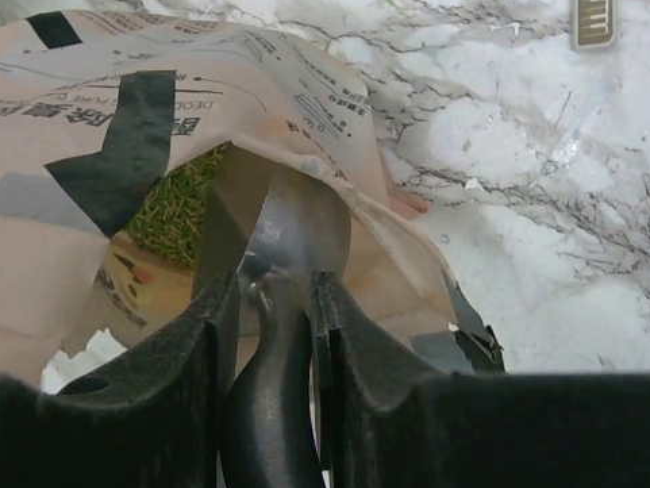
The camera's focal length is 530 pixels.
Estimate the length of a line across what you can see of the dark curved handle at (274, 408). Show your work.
True span ≈ 1.7 cm
Opposite edges: (222, 416), (308, 404)
Span in pixels = √((308 - 222)² + (416 - 404)²) = 87 px
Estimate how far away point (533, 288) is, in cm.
32.2
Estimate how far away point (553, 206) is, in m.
0.311
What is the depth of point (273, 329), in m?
0.126
